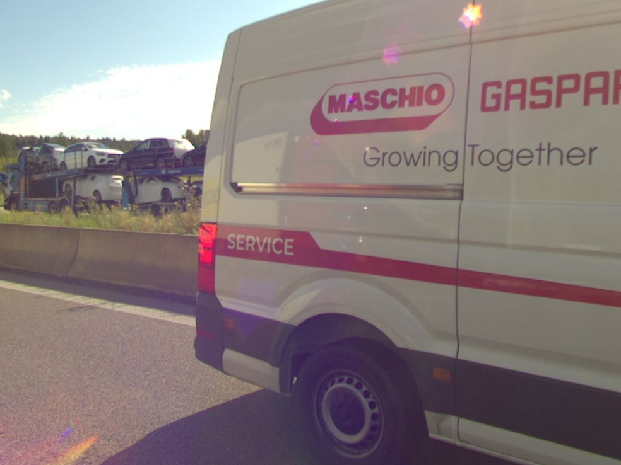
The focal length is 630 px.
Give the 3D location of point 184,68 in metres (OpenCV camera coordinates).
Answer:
(-0.84, -1.06, 4.07)

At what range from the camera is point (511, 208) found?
274cm

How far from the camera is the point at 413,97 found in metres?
3.05

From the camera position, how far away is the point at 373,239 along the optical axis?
309cm

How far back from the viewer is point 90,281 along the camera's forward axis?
10428mm

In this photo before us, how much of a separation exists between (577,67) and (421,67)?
695 mm

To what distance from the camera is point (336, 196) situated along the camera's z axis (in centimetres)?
329

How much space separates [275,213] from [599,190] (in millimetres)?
1625

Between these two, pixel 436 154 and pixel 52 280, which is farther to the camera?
pixel 52 280

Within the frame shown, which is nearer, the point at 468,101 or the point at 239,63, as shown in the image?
the point at 468,101

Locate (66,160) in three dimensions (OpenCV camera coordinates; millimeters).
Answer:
(-12772, -3651, 31987)

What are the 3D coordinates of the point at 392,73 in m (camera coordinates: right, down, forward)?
(0.41, -0.77, 3.12)

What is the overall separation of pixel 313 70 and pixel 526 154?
127 cm

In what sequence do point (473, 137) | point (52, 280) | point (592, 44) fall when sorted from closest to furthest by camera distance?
1. point (592, 44)
2. point (473, 137)
3. point (52, 280)

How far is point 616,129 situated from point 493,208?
56 centimetres

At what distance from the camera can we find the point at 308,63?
3.42 meters

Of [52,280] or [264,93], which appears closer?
[264,93]

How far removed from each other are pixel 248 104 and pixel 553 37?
1725 mm

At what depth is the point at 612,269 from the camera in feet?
8.15

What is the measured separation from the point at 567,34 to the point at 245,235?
6.32ft

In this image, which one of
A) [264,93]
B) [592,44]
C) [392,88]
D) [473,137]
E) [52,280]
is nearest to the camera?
[592,44]

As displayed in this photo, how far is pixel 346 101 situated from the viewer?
3.27 meters

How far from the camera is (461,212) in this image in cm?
285
